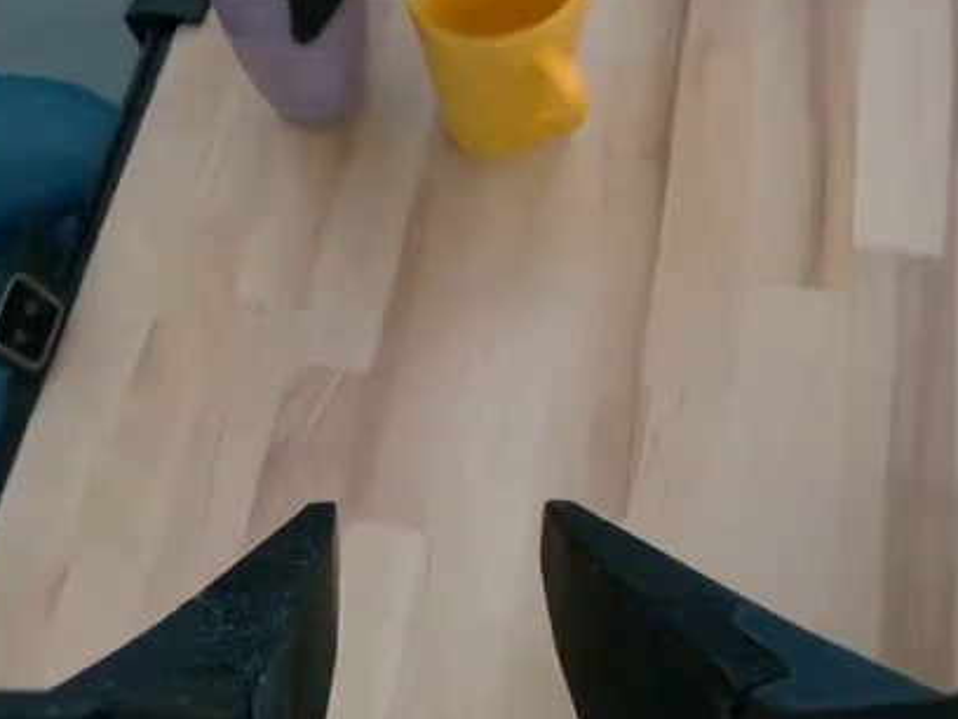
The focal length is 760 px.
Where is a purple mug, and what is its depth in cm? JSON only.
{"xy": [306, 78], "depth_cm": 43.8}
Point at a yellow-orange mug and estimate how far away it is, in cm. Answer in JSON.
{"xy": [510, 69], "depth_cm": 36.8}
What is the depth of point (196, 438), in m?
0.421
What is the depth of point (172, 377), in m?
0.437
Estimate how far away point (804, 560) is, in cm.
34.0
